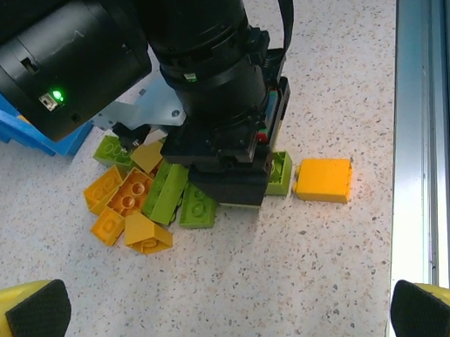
Relative to my fingers, the lime green lego at (199, 210) is on my left.
In the pointing direction, the distance still to close between the jaws and the green brick at (280, 178) is 182 mm.
The TCP must translate sideways to align with the green brick at (280, 178), by 41 mm to the right.
The depth of the lime green lego at (199, 210) is 311 mm.
